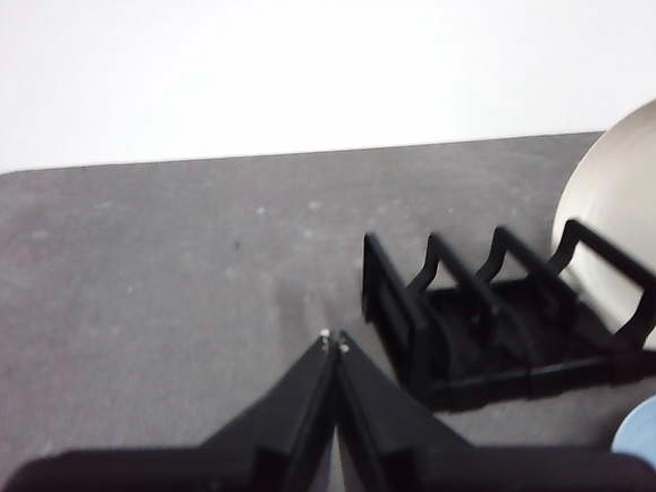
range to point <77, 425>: 13.1 in.
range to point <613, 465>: 2.1 in.
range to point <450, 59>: 30.3 in.
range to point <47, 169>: 28.8 in.
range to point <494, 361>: 13.9 in.
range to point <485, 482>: 2.1 in.
